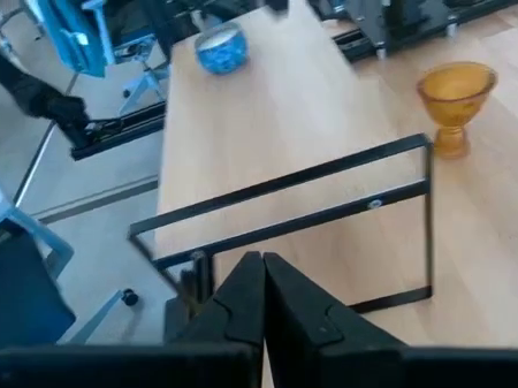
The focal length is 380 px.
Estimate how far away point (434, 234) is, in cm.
37.0
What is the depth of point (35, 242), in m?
1.131
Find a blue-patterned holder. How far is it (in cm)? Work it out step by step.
Location: (222, 53)
Edge pixels: (198, 60), (245, 39)
Size in the image = sqrt((245 - 198)^2 + (60 - 39)^2) = 51 px
Actual size ≈ 6.1 cm
Distance = focal length * actual size / size in the image = 380 * 6.1 / 51 = 45.5 cm
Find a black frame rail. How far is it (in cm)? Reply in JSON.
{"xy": [199, 255], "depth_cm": 27.1}
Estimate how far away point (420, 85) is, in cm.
38.6
